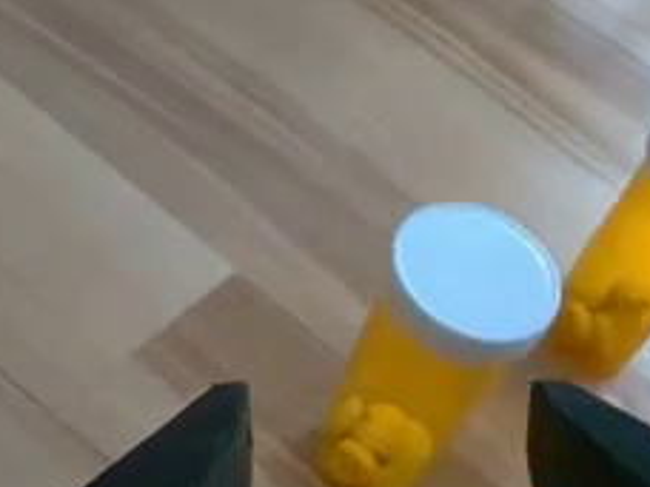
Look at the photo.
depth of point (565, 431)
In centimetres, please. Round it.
9 centimeters
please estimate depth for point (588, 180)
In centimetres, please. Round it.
26 centimeters
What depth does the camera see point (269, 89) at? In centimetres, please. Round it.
25 centimeters
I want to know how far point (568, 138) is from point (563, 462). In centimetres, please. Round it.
19 centimeters
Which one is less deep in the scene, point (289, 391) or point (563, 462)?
Point (563, 462)
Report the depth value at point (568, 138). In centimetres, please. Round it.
27 centimeters
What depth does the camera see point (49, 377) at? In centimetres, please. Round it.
18 centimeters
